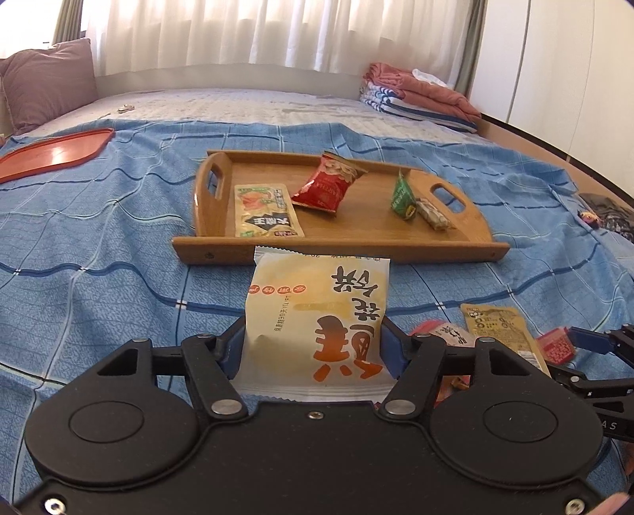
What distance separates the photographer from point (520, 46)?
921 millimetres

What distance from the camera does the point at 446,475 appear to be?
38 millimetres

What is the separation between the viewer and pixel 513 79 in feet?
3.38

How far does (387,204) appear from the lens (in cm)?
39.4

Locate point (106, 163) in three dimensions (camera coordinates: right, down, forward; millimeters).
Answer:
(-358, -147, 396)

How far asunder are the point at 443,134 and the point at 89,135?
47.86 inches

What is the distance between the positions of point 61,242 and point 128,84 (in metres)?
1.53

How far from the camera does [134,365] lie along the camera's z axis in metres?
0.08

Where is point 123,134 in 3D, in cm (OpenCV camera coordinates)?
(-43.5, -25.9, 52.6)

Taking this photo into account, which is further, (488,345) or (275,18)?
(275,18)

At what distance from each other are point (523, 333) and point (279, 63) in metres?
1.59

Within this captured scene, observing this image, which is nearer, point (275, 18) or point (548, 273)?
point (548, 273)

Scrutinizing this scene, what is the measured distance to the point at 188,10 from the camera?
1.04 metres

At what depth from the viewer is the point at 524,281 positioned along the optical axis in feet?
0.97

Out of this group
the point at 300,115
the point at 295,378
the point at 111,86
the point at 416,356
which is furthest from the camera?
the point at 111,86

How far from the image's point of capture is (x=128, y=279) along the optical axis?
18.5cm

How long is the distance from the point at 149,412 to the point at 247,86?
5.423ft

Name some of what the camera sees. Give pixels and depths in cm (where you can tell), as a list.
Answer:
- green packet [402,198]: 35.8 cm
- wooden tray [396,234]
- red bag [329,186]: 33.1 cm
- pale yellow cake packet [317,313]: 13.4 cm
